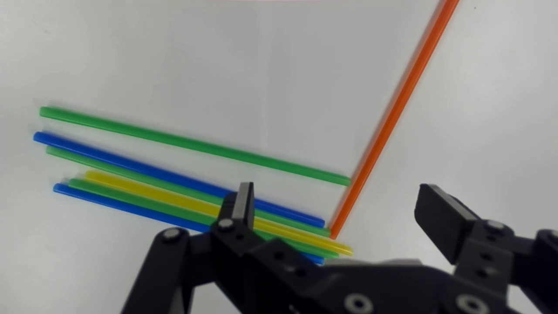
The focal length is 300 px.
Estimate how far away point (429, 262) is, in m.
0.320
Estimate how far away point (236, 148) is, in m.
0.257
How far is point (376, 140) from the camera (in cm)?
26.0
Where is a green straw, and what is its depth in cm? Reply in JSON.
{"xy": [53, 112], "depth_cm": 23.5}
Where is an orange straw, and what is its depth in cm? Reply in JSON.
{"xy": [361, 179], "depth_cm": 27.5}
